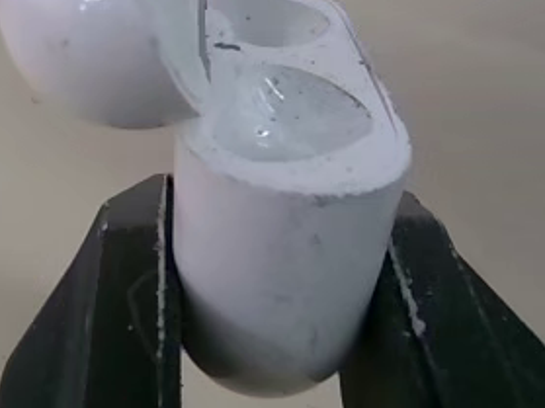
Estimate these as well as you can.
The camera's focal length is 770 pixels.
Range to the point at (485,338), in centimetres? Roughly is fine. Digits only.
7
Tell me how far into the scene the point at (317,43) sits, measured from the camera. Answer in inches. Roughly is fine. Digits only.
3
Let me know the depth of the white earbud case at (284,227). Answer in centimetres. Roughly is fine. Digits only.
6
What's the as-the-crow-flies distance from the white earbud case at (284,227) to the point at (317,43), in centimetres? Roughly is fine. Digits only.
3
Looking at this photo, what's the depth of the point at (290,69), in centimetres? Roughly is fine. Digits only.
7
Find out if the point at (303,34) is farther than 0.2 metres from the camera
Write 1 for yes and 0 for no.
0
